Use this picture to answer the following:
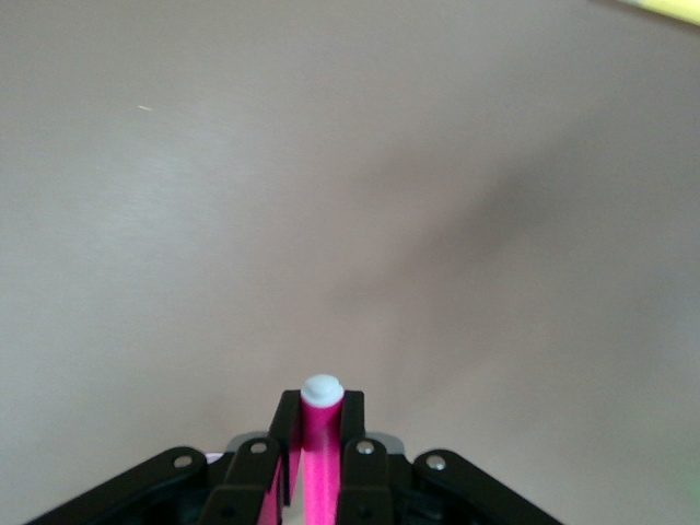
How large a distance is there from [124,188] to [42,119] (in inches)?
2.98

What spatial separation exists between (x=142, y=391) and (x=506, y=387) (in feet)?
1.081

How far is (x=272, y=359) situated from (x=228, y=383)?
0.047 metres

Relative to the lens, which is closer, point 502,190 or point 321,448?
point 321,448

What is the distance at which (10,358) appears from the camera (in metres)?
0.363

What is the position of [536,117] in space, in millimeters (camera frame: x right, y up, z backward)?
(145, 116, -333)

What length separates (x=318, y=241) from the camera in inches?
13.76

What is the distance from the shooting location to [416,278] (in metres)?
0.361

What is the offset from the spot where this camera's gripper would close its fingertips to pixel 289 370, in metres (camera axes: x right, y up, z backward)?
(-0.045, -0.034, -0.212)

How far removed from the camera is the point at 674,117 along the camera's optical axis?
0.337m

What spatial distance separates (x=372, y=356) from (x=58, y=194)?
28.9 centimetres

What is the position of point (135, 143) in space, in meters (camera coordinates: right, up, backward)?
(-0.169, 0.093, -0.326)

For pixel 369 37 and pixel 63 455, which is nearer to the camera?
pixel 369 37

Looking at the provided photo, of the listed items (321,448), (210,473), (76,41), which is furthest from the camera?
(76,41)

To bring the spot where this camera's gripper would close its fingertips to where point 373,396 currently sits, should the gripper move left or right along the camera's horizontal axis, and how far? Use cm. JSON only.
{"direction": "right", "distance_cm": 3.0}

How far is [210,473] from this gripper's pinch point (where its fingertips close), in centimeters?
5.7

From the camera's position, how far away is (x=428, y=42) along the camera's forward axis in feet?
1.039

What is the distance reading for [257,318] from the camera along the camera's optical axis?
14.29 inches

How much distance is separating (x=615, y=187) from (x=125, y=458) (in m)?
0.496

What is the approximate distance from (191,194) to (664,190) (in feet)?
1.278

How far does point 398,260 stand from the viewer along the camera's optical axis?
356mm

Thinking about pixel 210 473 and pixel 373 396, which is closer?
pixel 210 473

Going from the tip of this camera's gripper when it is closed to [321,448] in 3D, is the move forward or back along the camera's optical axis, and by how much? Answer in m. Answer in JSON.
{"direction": "back", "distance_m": 0.021}

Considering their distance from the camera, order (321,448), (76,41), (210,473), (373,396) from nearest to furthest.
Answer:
(210,473) < (321,448) < (76,41) < (373,396)

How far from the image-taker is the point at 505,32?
1.040 feet

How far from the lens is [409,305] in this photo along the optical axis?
36.6 centimetres

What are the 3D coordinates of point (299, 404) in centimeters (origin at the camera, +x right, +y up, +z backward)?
(-1.9, -4.9, -14.8)
